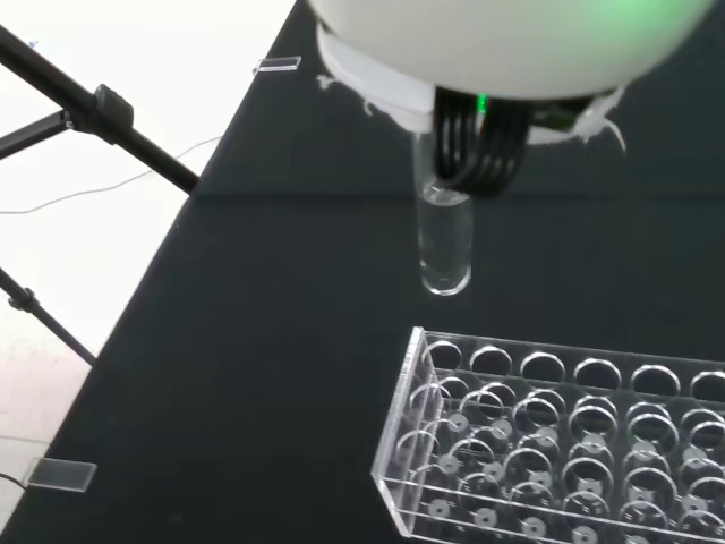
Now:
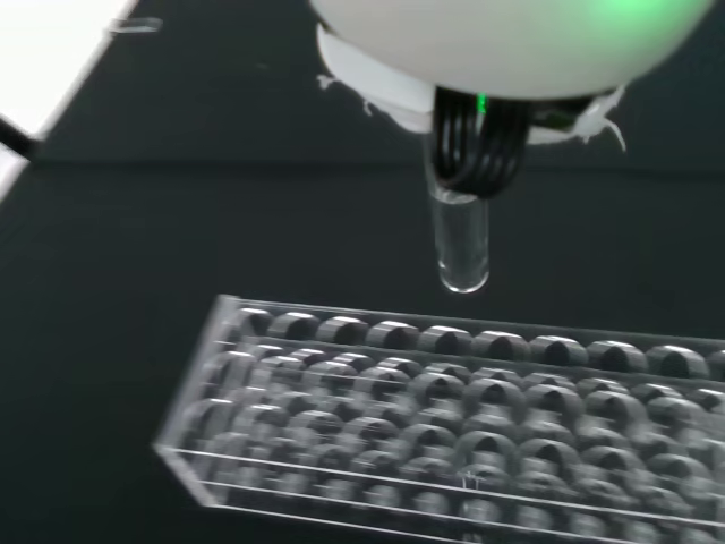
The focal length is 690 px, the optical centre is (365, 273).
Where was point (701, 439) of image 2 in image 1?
out of view
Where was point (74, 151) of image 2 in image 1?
[236, 185]
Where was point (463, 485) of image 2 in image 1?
[658, 528]
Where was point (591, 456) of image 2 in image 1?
out of view
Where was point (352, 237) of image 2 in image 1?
[515, 268]
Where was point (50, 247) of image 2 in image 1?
[221, 277]
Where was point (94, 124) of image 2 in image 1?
[253, 159]
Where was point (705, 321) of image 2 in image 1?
out of view
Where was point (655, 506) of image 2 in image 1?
out of view
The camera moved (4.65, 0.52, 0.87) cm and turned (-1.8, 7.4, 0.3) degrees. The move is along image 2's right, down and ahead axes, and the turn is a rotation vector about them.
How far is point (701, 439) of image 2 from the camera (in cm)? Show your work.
In image 1: out of view, so can't triangulate
Depth by eye: about 33.3 cm
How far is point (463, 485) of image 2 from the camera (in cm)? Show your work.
In image 1: (658, 528)
Lens distortion: small
With the camera's turn undone = (658, 528) rotated by (1.8, -7.4, -0.3) degrees = (556, 492)
Disparity in x = 556 - 463 = 93 px
Pixels from centre = 556 - 365 = 191 px
Depth = (focal length * move right - pixels from centre * move ahead) / disparity = (690 * 4.65 - 191 * 0.87) / 93 = (3208.5 - 166.17) / 93 = 3042.33 / 93 = 32.7 cm
